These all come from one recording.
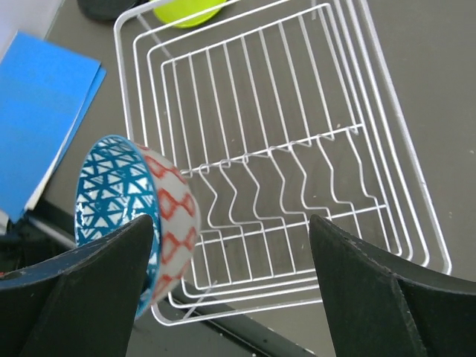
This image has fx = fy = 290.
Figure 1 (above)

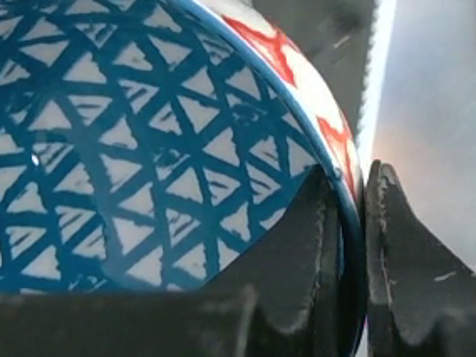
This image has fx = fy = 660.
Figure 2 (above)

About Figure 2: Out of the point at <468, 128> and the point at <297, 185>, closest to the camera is the point at <297, 185>.
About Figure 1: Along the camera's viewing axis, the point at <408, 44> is 16 inches out.
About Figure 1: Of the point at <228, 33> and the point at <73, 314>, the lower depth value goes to the point at <73, 314>.
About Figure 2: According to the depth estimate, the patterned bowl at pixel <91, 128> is 7 inches from the camera.
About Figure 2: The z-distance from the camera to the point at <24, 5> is 6 inches.
